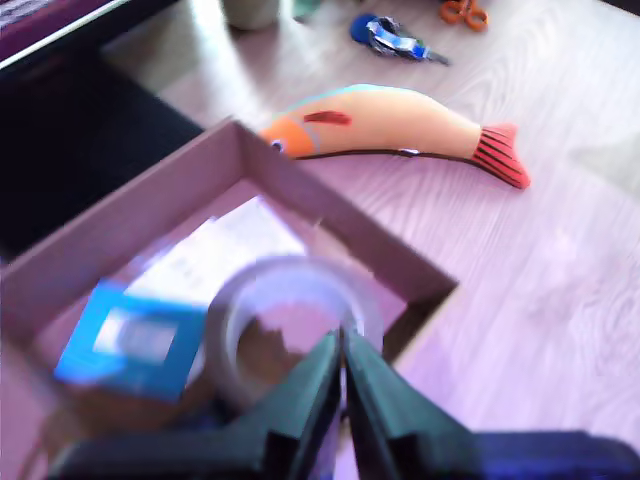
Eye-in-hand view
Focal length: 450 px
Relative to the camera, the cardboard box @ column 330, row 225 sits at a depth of 0.33 m.
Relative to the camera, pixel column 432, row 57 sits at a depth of 0.47 m.
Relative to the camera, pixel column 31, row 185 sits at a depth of 0.35 m.
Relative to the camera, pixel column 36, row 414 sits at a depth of 0.28 m.
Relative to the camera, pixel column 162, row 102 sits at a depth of 0.40 m.
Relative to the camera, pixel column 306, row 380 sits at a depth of 0.10 m.
